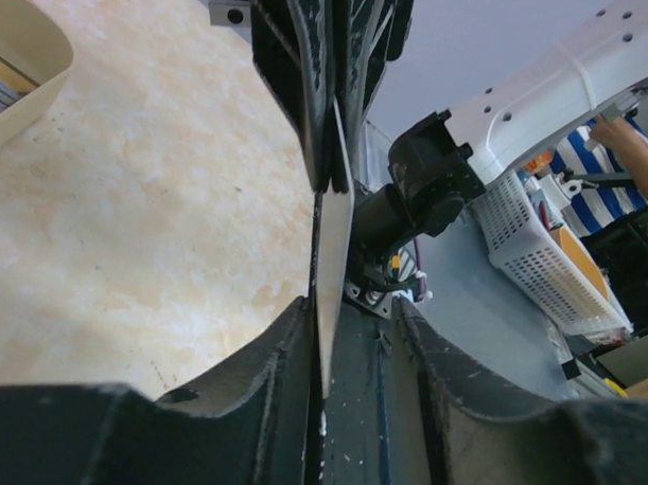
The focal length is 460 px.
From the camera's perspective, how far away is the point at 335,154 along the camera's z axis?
0.131 meters

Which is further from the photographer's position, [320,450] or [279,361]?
[320,450]

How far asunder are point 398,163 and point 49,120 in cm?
27.9

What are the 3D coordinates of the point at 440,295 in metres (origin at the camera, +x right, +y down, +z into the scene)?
(0.147, 0.067, 0.568)

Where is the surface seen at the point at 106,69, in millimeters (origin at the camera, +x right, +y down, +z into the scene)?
(-173, -139, 375)

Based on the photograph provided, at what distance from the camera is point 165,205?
1.101 feet

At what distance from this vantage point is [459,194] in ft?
1.326

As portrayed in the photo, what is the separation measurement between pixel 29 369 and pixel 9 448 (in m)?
0.222

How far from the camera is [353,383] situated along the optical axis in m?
0.363

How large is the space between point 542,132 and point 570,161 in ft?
3.934

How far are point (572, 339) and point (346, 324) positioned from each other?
2.237 ft

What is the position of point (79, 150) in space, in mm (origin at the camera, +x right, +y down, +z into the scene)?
(-161, -60, 310)

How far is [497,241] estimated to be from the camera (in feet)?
2.505

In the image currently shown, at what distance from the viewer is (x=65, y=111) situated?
0.321 metres

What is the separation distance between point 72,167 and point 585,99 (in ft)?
1.265

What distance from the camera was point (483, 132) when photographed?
38.6 cm

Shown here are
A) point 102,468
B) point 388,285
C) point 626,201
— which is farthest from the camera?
point 626,201

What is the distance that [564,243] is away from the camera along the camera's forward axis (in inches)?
32.64

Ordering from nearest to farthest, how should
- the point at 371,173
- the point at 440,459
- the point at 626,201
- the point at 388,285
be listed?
the point at 440,459, the point at 388,285, the point at 371,173, the point at 626,201

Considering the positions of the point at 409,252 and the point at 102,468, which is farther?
the point at 409,252

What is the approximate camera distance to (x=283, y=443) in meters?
0.080

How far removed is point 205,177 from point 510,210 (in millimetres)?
554

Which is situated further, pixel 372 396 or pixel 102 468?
pixel 372 396
